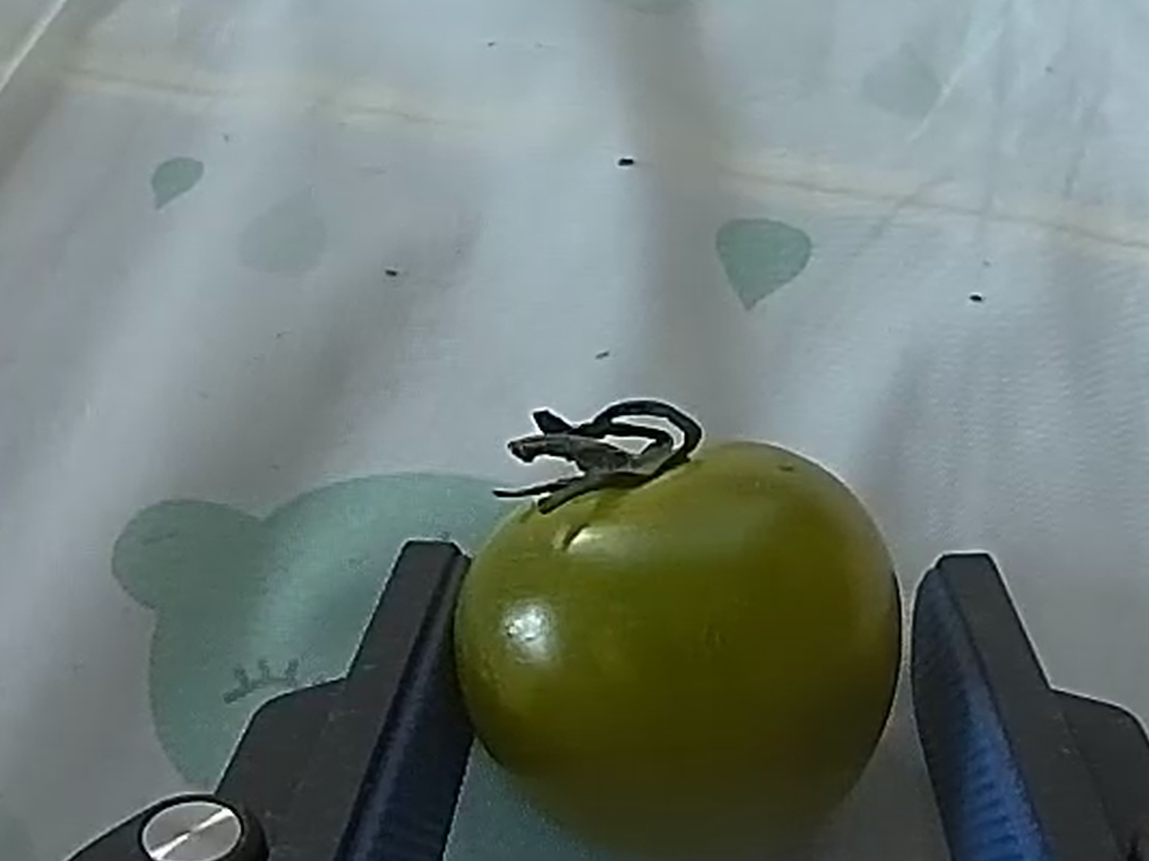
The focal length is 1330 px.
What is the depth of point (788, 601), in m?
0.098
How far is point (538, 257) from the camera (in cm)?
15.7
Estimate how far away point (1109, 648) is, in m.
0.126
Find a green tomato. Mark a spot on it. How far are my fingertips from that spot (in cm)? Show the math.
Where the fingertips would meet: at (702, 608), depth: about 12.9 cm
Green tomato: at (678, 653), depth: about 9.6 cm
Ahead = object depth - fingertip depth = 9.6 - 12.9 = -3.3 cm
Right of the fingertips: about -0.2 cm
Down from the fingertips: about -0.6 cm
Total distance = sqrt(ahead^2 + right^2 + down^2) = sqrt((-3.3)^2 + (-0.2)^2 + (-0.6)^2) = 3.4 cm
